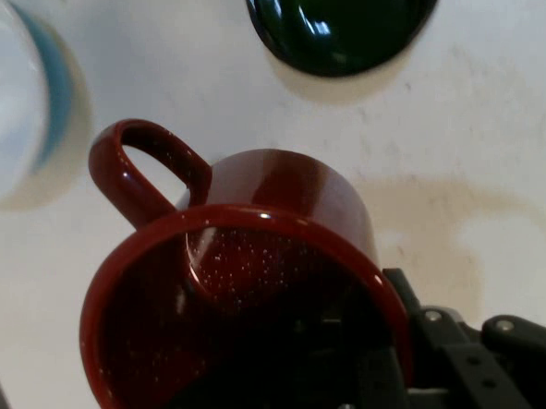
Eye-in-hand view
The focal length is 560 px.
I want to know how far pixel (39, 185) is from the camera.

About 418 mm.

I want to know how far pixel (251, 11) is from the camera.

About 334 mm.

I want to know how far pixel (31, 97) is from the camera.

About 380 mm.

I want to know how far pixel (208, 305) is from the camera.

About 213 mm.

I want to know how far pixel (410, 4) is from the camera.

About 315 mm.

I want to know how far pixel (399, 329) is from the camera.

About 137 mm.

